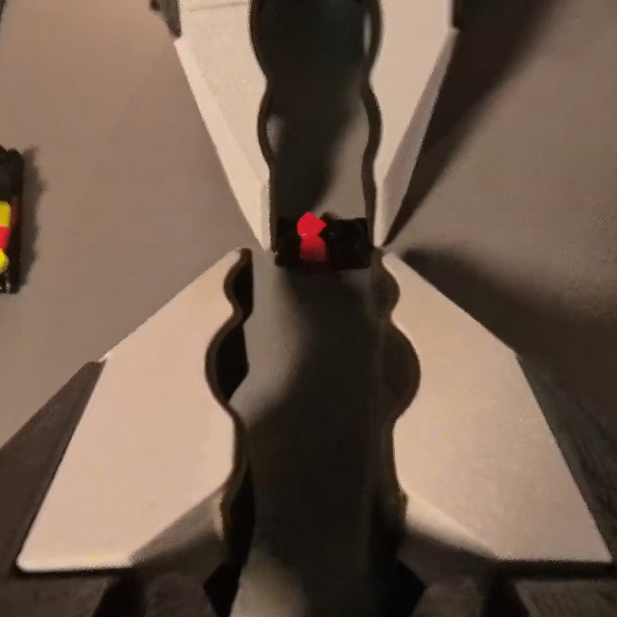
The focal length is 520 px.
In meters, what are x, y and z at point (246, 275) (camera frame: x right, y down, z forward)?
(-0.015, -0.008, 0.127)

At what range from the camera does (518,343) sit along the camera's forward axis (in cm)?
15.9

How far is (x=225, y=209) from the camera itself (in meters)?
0.180

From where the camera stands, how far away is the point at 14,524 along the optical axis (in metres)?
0.067

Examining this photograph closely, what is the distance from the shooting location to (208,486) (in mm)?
72

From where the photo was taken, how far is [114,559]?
0.063 meters

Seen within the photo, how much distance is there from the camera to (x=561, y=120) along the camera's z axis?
0.188m

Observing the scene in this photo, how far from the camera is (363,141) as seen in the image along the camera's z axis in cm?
18.8

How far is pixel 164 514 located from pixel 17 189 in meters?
0.155

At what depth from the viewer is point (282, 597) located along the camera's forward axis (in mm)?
138

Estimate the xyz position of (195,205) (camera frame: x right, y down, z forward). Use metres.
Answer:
(-0.039, -0.036, 0.181)

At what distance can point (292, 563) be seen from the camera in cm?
14.0

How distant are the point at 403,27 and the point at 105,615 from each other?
0.472ft

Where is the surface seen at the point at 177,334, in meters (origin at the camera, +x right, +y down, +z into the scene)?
(-0.025, 0.005, 0.102)
